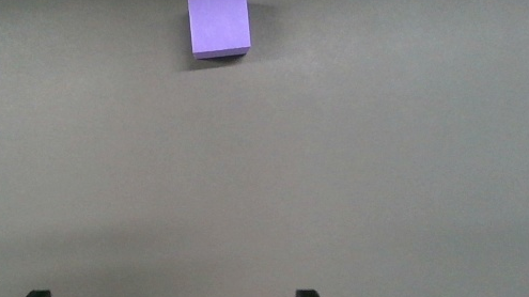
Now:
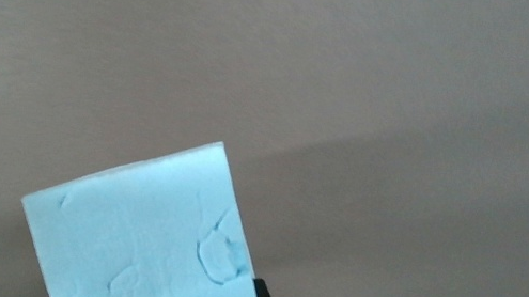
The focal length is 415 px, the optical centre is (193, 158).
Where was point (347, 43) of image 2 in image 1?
[316, 137]
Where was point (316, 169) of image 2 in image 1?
[295, 202]
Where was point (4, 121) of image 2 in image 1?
[131, 161]
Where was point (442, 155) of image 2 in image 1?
[364, 201]
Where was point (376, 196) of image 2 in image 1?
[327, 219]
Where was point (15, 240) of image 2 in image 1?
[127, 226]
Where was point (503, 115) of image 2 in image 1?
[398, 183]
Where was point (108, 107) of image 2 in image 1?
[187, 159]
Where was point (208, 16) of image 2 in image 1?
[245, 118]
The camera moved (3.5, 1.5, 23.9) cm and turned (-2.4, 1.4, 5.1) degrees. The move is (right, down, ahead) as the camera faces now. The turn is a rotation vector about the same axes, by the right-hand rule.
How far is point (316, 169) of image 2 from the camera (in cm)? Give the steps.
Match in image 1: (295, 202)
Lens distortion: small
Without the rotation = (295, 202) rotated by (2.4, -1.4, -5.1) degrees = (287, 176)
Shift in x = 287 - 316 = -29 px
Pixels from centre = 287 - 193 = 94 px
Depth = (focal length * move right - pixels from centre * move ahead) / shift = (415 * 3.5 - 94 * 23.9) / (-29) = (1452.5 - 2246.6) / (-29) = -794.1 / (-29) = 27.4 cm
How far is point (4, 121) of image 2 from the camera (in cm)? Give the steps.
Match in image 1: (131, 161)
Lens distortion: small
Without the rotation = (131, 161) rotated by (2.4, -1.4, -5.1) degrees = (120, 150)
Shift in x = 120 - 4 = 116 px
Pixels from centre = 120 - 193 = -73 px
Depth = (focal length * move right - pixels from centre * move ahead) / shift = (415 * 3.5 - (-73) * 23.9) / 116 = (1452.5 - (-1744.7)) / 116 = 3197.2 / 116 = 27.6 cm
